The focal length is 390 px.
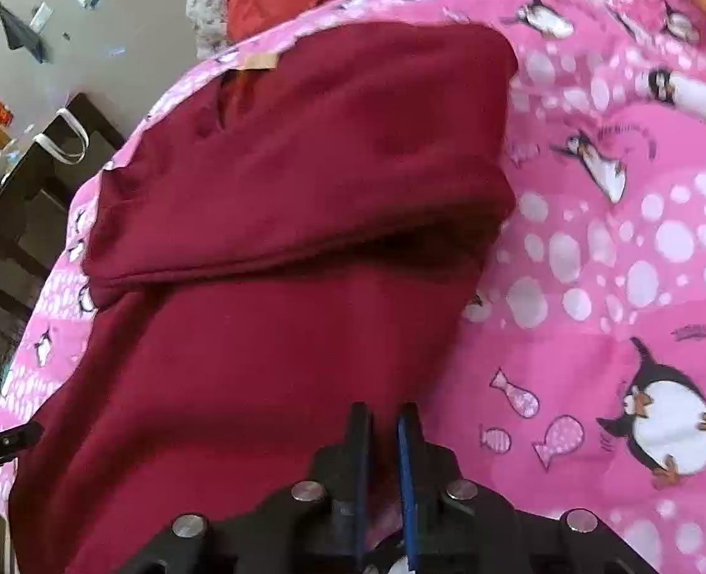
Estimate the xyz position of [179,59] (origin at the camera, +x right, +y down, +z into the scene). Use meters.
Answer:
(-0.709, -0.928, 1.252)

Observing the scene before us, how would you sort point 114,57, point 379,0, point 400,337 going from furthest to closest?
point 114,57, point 379,0, point 400,337

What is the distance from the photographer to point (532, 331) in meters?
0.143

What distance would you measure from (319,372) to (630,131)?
20.3cm

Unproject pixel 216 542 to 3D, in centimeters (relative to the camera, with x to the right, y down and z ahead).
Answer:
(-2.8, 4.9, 6.0)

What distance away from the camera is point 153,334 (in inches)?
8.96

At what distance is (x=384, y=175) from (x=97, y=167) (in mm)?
2269

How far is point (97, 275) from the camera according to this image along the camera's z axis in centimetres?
27.2

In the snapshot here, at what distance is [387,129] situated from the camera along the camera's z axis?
0.153 metres

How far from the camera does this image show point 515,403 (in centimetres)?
12.9

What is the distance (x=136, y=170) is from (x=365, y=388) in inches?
13.56

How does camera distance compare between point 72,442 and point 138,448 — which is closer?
point 138,448

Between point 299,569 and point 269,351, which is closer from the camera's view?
point 299,569

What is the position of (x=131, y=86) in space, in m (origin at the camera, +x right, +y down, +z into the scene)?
(-1.003, -0.917, 1.360)

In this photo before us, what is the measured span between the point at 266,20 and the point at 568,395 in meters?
0.813

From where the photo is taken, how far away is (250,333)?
175mm

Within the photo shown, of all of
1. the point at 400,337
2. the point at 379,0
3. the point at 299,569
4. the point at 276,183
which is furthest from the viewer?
the point at 379,0

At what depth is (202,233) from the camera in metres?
0.220

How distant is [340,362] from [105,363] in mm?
195

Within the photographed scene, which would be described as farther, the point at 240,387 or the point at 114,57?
the point at 114,57

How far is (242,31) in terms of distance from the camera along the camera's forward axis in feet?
2.251

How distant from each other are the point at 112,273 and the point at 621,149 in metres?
0.351

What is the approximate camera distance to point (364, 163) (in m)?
0.148
